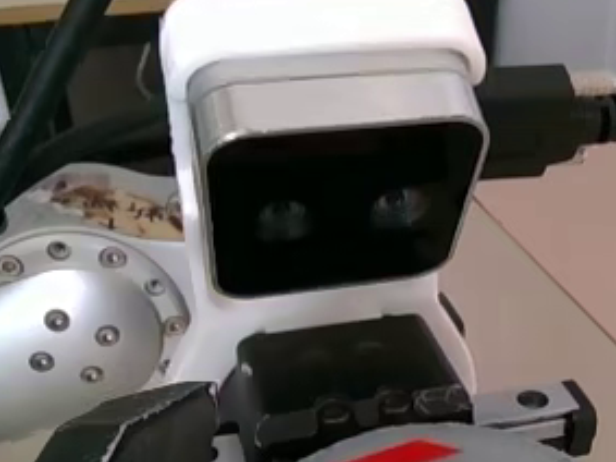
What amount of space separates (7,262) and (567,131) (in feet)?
0.449

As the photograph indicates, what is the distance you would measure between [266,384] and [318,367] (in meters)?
0.010

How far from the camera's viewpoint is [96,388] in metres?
0.227

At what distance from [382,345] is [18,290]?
10.2 cm

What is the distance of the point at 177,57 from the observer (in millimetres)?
132

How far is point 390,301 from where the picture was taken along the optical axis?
0.164 meters

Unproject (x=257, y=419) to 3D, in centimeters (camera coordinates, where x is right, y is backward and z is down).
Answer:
(-0.8, -14.1, 3.1)

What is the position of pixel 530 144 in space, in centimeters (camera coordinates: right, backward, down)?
(4.1, -15.7, -1.6)

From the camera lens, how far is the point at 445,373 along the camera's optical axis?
0.494 ft

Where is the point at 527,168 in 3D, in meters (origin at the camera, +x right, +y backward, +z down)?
(0.042, -0.162, -0.012)

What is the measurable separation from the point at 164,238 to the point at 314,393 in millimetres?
87

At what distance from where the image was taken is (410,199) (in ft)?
0.459

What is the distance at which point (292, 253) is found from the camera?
0.144 metres

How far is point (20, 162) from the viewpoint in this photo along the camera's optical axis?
16.3cm

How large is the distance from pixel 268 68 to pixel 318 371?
53 mm

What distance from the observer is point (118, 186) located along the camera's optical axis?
22.0 cm

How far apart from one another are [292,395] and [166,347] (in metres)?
0.091

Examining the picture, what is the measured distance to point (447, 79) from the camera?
0.131m
